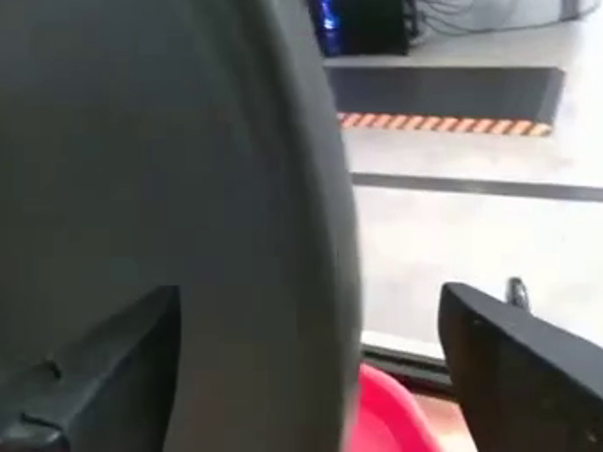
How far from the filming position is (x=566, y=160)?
2004mm

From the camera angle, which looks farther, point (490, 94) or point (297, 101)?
point (490, 94)

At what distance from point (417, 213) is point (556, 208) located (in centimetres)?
42.0

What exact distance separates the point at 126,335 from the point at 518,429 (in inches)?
2.20

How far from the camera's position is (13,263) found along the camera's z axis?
0.199m

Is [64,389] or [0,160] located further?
[0,160]

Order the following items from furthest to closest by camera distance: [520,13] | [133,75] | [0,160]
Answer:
[520,13] > [0,160] > [133,75]

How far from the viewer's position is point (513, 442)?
84 mm

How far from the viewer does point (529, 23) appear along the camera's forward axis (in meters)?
2.786

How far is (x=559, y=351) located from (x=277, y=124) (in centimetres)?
5.2

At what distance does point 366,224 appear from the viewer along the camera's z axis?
197.1cm

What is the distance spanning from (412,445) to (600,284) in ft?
4.628

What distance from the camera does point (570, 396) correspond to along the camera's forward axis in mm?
71

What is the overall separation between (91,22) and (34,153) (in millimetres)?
55

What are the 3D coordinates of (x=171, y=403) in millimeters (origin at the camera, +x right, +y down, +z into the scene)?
(-22, 29, 95)

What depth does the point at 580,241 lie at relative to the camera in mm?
1711

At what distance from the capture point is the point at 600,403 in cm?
6.7

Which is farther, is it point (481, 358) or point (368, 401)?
point (368, 401)

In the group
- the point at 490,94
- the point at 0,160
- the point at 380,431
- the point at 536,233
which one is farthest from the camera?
the point at 490,94

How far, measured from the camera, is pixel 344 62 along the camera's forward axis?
9.769 ft

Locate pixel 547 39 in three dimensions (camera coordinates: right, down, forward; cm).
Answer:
(112.2, -85.8, 269.3)

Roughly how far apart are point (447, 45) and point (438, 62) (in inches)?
7.55

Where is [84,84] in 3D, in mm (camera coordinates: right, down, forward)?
(-61, -39, 155)
